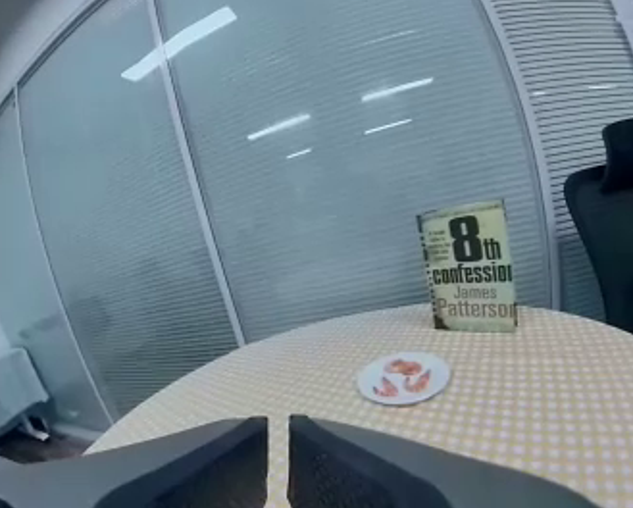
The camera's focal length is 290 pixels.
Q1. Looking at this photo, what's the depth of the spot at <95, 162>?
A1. 102.4 cm

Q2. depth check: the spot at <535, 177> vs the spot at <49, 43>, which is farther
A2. The spot at <49, 43>

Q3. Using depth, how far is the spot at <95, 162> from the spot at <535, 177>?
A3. 162.9 cm

